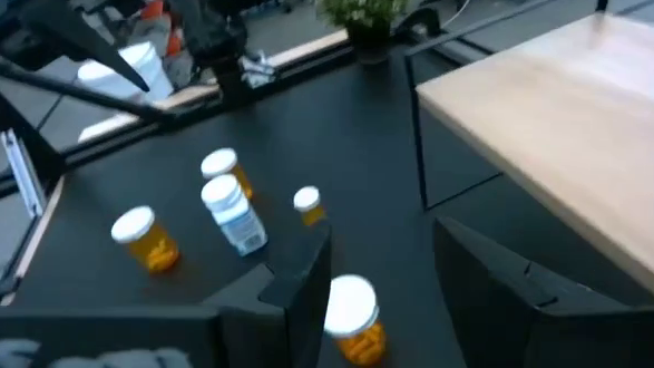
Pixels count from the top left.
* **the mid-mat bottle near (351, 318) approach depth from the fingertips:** 10.0 centimetres
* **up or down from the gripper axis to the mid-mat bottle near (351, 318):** down
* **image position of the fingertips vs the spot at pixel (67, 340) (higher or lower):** higher
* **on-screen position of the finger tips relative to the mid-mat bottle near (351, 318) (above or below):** above
